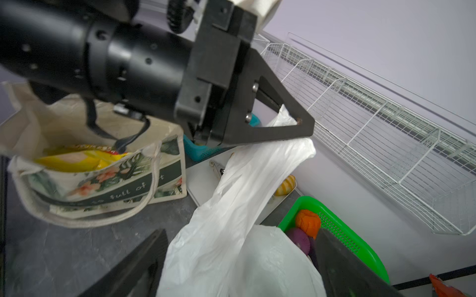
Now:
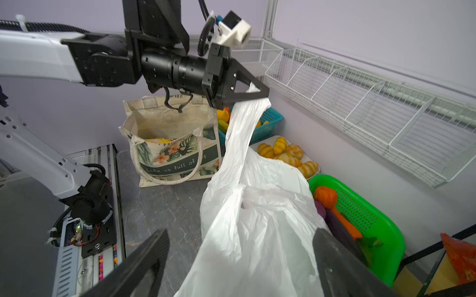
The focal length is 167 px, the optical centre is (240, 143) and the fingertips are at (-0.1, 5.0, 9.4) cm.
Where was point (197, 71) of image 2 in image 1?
[163, 67]
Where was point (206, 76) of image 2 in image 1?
[191, 88]
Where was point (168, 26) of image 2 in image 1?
out of view
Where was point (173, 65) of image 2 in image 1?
[89, 40]
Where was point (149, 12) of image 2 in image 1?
out of view
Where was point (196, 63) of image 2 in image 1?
[161, 48]
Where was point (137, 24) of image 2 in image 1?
out of view
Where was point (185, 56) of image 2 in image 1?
[128, 22]
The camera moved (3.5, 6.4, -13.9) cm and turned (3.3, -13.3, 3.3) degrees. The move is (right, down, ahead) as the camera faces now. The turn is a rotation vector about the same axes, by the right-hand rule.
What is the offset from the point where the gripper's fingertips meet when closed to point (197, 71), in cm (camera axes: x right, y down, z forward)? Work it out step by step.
In image 1: (163, 67)
Lens distortion: small, but non-square pixels can throw off triangulation
Depth by eye ≈ 25.3 cm
Right of the camera ≈ -6.6 cm
Down from the camera ≈ -10.2 cm
From the fingertips = (right, down, depth) − fingertips = (-6.6, -10.2, 25.3) − (-0.1, 5.0, 9.4) = (-6.5, -15.2, 15.9) cm
Between the fingers? no
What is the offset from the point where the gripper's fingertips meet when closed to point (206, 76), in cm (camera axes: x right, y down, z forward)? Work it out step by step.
In image 1: (191, 88)
Lens distortion: small, but non-square pixels can throw off triangulation
Depth by eye ≈ 23.4 cm
Right of the camera ≈ -4.7 cm
Down from the camera ≈ -8.7 cm
From the fingertips = (right, down, depth) − fingertips = (-4.7, -8.7, 23.4) − (-0.1, 5.0, 9.4) = (-4.6, -13.7, 14.0) cm
Between the fingers? no
